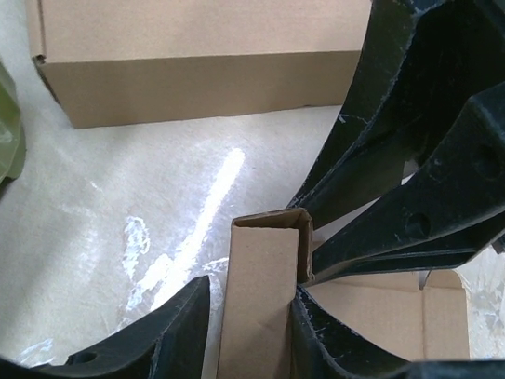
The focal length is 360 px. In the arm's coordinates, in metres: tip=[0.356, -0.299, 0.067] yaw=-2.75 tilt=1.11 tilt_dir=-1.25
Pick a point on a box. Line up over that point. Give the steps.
Box: pixel (119, 60)
Going straight down, the gripper lands at: (247, 286)
Error right in the image ≈ -0.061 m
Error up in the image ≈ 0.102 m
Image right, in the arm's axes = (cos(yaw), sin(yaw)) = (cos(-2.75), sin(-2.75)) = (-0.924, -0.382)
Image up, in the arm's axes = (-sin(yaw), cos(yaw)) = (0.382, -0.924)
Move = error right * image right + error up * image up = -0.061 * (-0.924, -0.382) + 0.102 * (0.382, -0.924) = (0.095, -0.071) m
Goal = tip + move = (0.356, -0.299) + (0.095, -0.071) = (0.451, -0.370) m
Length of the move = sqrt(0.095^2 + (-0.071)^2) = 0.119 m
Lined up before moving (within 0.02 m)? 0.119 >= 0.02, so no
